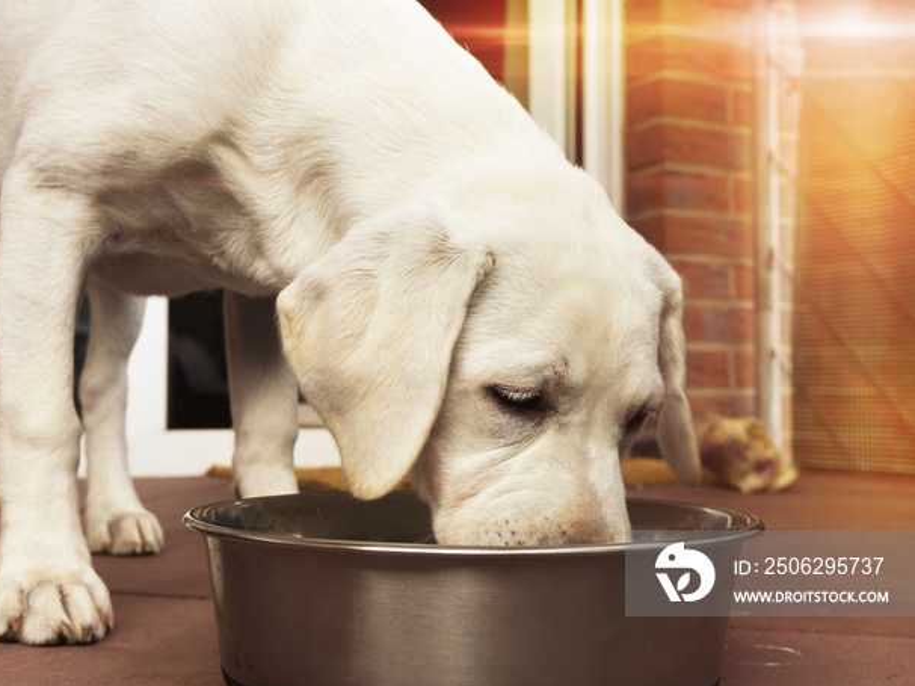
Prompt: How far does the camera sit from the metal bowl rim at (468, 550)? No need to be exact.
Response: 60cm

